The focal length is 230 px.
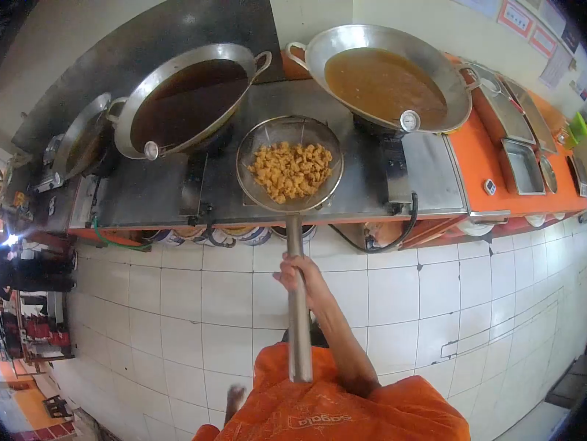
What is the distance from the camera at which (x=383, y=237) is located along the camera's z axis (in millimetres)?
1265

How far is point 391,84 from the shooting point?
58.8 cm

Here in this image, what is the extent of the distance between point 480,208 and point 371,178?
485 millimetres

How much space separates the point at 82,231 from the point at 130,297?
33.38 inches

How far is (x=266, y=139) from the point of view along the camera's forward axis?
25.34 inches

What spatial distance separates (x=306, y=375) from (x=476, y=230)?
1218mm

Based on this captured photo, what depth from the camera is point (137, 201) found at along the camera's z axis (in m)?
0.812

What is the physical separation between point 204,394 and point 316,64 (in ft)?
6.938

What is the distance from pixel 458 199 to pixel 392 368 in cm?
125.0

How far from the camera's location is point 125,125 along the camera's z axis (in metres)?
0.618

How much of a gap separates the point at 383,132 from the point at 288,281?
0.636 meters

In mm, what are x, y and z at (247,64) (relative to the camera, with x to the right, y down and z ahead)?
(-139, -500, 589)

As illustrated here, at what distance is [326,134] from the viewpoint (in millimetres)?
610

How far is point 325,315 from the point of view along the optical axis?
15.85 inches

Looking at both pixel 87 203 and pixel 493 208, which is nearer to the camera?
pixel 493 208

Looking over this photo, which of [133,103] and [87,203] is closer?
[133,103]

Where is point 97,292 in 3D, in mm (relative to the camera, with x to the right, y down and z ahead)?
(-1895, 717, 1495)

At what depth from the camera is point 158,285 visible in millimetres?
1530

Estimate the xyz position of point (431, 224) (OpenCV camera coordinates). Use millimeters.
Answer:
(658, 20, 929)

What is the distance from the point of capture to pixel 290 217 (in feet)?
1.789
